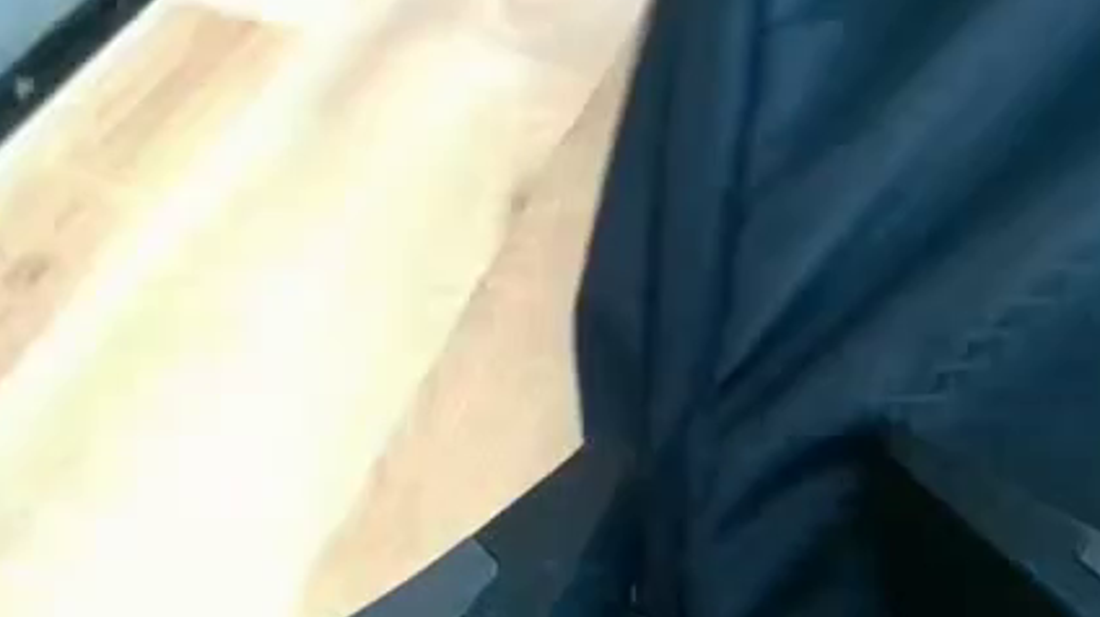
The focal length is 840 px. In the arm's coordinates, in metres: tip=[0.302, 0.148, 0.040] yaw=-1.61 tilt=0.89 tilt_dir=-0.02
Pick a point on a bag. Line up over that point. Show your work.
Bag: at (753, 556)
Going straight down, the gripper lands at: (756, 474)
Gap right in the image ≈ -0.001 m
Gap up in the image ≈ -0.010 m
Image right, in the arm's axes = (cos(yaw), sin(yaw)) = (cos(-1.61), sin(-1.61)) = (-0.039, -0.999)
Image up, in the arm's axes = (-sin(yaw), cos(yaw)) = (0.999, -0.039)
Move = gap right · image right + gap up · image up = -0.001 · (-0.039, -0.999) + (-0.010) · (0.999, -0.039) = (-0.010, 0.001) m
Goal = tip + move = (0.302, 0.148) + (-0.010, 0.001) = (0.292, 0.149) m
Length of the move = √((-0.010)² + 0.001²) = 0.010 m
Already lined up (within 0.02 m)? 0.010 < 0.02, so yes
